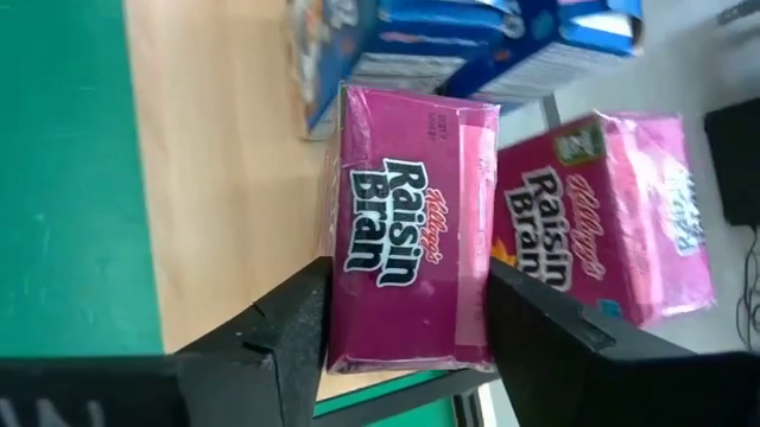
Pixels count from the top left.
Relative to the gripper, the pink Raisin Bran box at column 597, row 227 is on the right.
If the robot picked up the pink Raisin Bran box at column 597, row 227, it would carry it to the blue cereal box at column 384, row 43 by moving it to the left in the frame.
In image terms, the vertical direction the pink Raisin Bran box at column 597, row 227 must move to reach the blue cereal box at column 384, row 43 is up.
